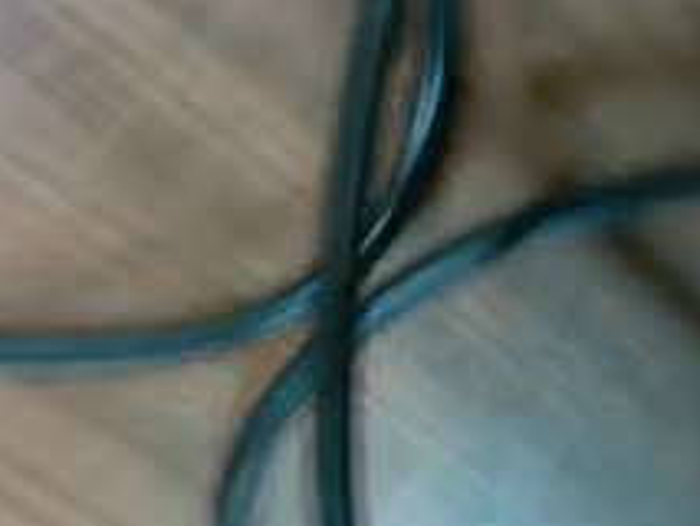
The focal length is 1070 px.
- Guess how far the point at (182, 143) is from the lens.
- 3.9 inches
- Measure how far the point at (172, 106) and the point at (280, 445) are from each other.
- 1.5 inches
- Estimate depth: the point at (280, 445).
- 4.5 inches
